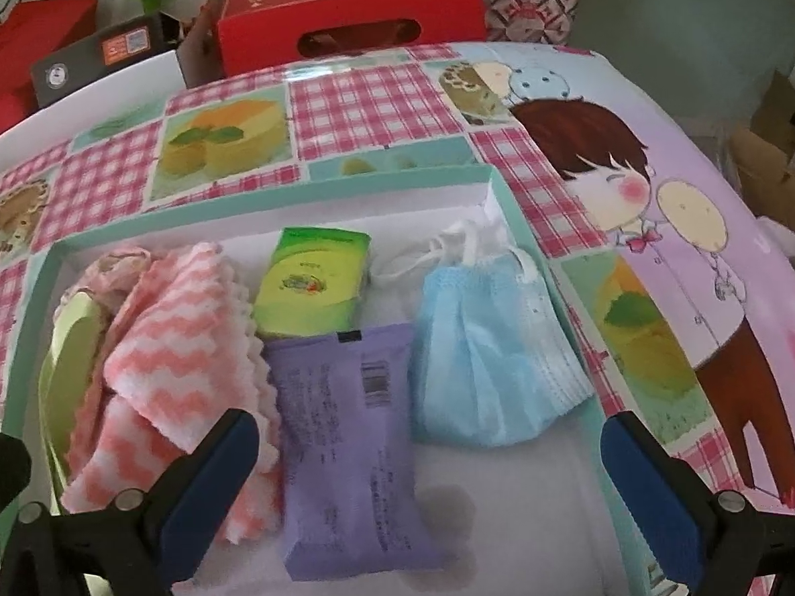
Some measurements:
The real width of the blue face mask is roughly 65 mm.
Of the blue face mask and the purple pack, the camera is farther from the blue face mask.
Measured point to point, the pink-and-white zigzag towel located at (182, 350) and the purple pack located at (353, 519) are 87 mm apart.
